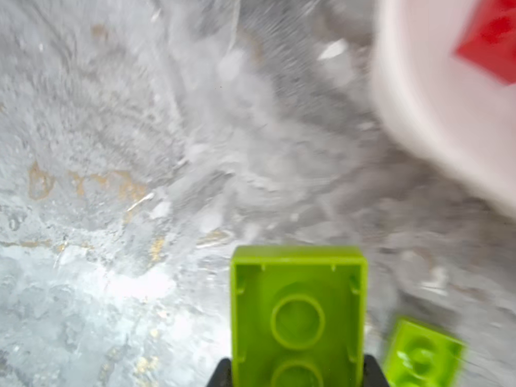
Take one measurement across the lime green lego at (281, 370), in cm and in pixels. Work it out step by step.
Actual size ≈ 2.9 cm
Endpoints: (232, 370), (362, 370)
Apparent size = 362 - 232 = 130 px
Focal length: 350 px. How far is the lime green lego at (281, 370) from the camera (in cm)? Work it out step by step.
Distance = focal length × actual size / apparent size = 350 × 2.9 / 130 = 7.8 cm
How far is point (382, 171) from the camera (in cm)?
17.0
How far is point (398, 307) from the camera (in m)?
0.170
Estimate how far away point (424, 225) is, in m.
0.170
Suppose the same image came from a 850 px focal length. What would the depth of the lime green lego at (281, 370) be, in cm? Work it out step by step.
Distance = focal length × actual size / apparent size = 850 × 2.9 / 130 = 19.0 cm
